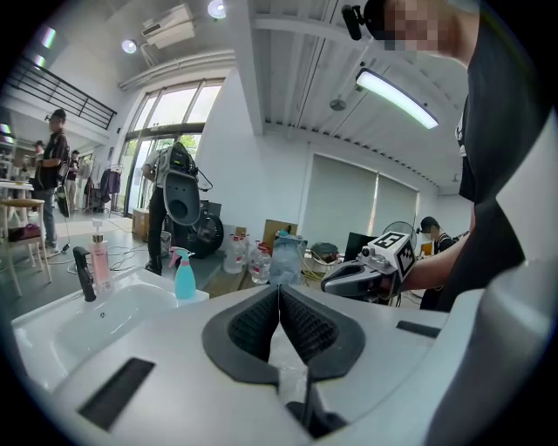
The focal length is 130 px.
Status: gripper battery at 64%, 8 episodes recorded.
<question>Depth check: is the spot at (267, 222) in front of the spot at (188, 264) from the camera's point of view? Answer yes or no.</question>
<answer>No.</answer>
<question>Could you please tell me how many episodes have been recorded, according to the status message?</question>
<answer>8 episodes.</answer>
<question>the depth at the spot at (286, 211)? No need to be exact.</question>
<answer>2.8 meters.</answer>
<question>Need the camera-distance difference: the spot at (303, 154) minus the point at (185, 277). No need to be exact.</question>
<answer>2.3 meters.</answer>
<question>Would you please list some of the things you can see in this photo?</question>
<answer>I can see a white sink, a black faucet, a pink bottle, a teal bottle, large clear plastic jugs, a wooden stool, tall windows, ceiling lights and several people.</answer>
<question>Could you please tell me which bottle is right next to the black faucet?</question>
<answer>The pink bottle.</answer>
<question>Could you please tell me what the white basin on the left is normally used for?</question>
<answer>It is normally used for washing things, such as hands or dishes, with water.</answer>
